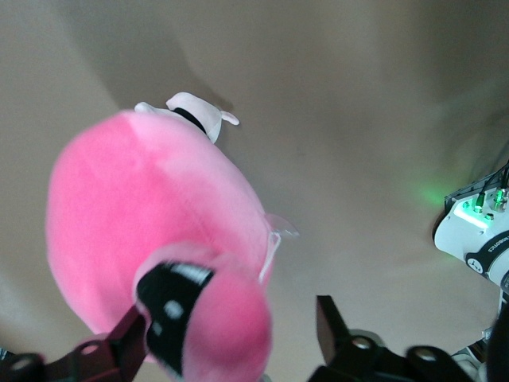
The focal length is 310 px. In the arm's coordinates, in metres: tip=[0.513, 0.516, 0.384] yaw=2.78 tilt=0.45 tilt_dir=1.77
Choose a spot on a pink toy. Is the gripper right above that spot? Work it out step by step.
Pink toy: at (157, 226)
Where the gripper would land: (236, 304)
Gap right in the image: about -0.034 m
Gap up in the image: about 0.037 m
Image right, in the arm's axes = (cos(yaw), sin(yaw)) = (cos(2.78), sin(2.78)) = (-0.935, 0.354)
Image up, in the arm's axes = (-sin(yaw), cos(yaw)) = (-0.354, -0.935)
Move = gap right * image right + gap up * image up = -0.034 * (-0.935, 0.354) + 0.037 * (-0.354, -0.935) = (0.019, -0.047) m
Goal = tip + move = (0.513, 0.516) + (0.019, -0.047) = (0.532, 0.469) m
Length of the move = sqrt(0.019^2 + (-0.047)^2) = 0.051 m
Lined up (within 0.02 m)? 0.051 >= 0.02, so no
